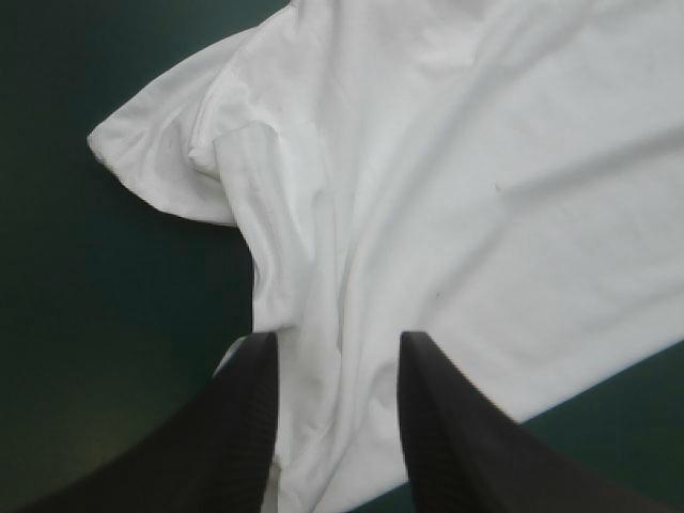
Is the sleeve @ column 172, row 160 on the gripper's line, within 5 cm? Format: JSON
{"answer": false}
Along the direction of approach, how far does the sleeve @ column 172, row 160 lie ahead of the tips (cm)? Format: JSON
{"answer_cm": 20.9}
